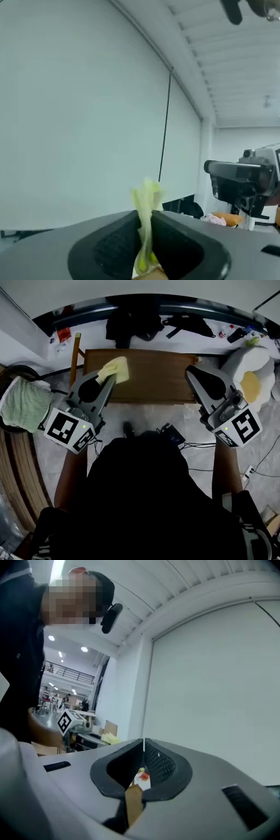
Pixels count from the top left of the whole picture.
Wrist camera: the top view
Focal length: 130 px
(1) What distance is the surface at column 198, row 180 from the camera at? (Unit: inches) No need to be exact.
Solution: ~104 inches
(2) Distance of the surface at column 222, row 104 relative to the surface at column 110, row 71? (Unit: inches) No need to be exact.
Solution: ~114 inches
(3) How far off is the surface at column 133, row 43 from the surface at column 242, row 198? (Unit: inches) No need to be exact.
Solution: ~56 inches
(4) Check whether the distance from the camera to the surface at column 110, row 71 exceeds 10 inches. Yes or no?
Solution: yes
(5) Estimate how far from the lens the surface at column 222, row 104 is. (Unit: inches) No need to be exact.
Solution: ~107 inches
(6) Would the surface at column 104, row 40 be more than 20 inches from the camera in this shot? Yes or no?
Solution: yes
(7) Given the surface at column 133, row 43 and the surface at column 242, row 198, return the one closer to the camera.
Solution: the surface at column 242, row 198
